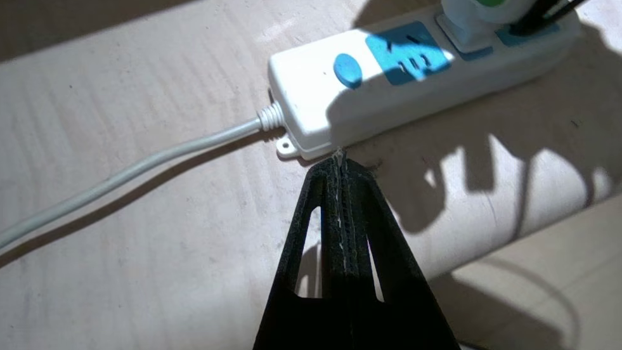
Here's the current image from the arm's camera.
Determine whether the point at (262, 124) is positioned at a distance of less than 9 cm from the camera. no
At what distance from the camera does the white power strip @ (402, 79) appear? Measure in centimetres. 19.2 cm
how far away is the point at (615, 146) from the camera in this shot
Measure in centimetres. 22.8 cm
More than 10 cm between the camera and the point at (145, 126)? yes
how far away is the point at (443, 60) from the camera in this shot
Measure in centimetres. 19.4 cm
